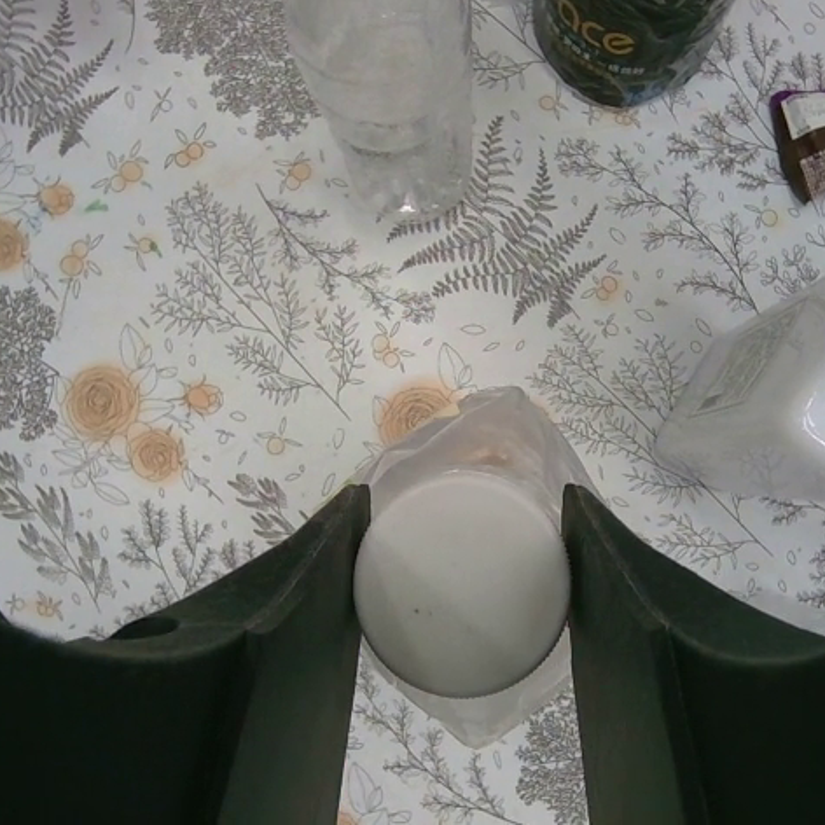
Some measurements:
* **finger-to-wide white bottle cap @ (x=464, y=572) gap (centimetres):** 2.7
